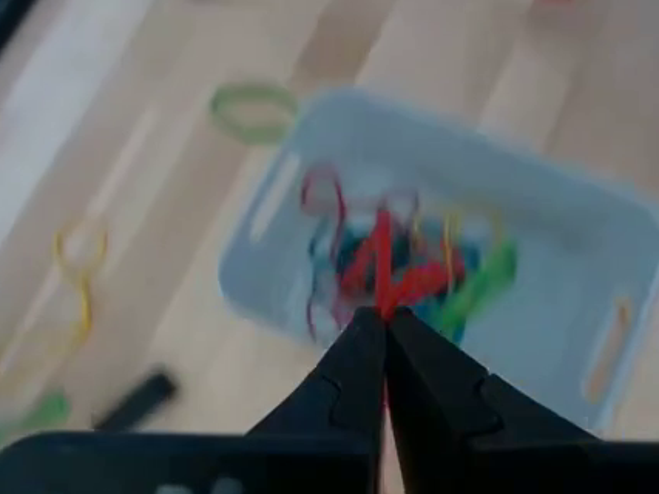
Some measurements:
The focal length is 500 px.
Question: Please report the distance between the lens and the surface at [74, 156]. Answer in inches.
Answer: 14.7 inches

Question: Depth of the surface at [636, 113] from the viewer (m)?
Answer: 0.334 meters

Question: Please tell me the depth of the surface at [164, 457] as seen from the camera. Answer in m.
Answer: 0.035 meters

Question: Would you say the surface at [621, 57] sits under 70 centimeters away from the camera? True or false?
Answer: true

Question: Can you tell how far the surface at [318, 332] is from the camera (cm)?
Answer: 31.5 centimeters

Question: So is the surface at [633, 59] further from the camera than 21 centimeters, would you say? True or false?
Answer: true

